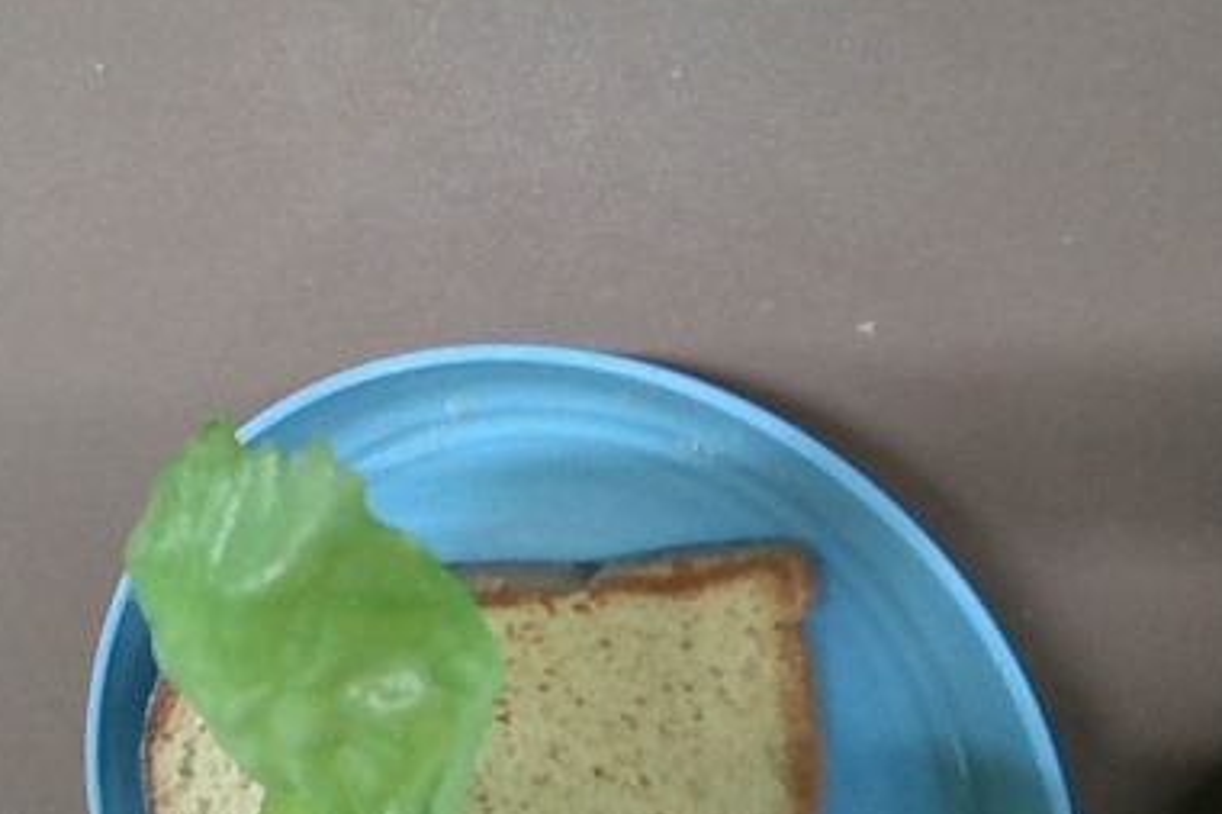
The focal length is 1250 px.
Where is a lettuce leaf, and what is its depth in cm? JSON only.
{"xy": [339, 661], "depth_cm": 15.0}
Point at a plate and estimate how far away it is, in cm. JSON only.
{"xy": [503, 452], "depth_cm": 24.3}
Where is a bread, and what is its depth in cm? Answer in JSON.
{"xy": [644, 799], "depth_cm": 22.8}
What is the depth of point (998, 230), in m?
0.22
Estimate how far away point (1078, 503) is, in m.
0.22
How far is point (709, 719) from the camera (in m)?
0.22
